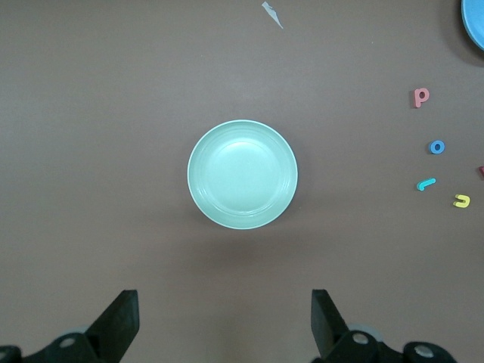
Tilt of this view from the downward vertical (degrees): 8°
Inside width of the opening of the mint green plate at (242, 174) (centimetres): 18.5 cm
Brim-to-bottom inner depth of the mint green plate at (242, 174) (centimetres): 2.0 cm
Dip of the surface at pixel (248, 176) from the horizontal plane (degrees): 1°
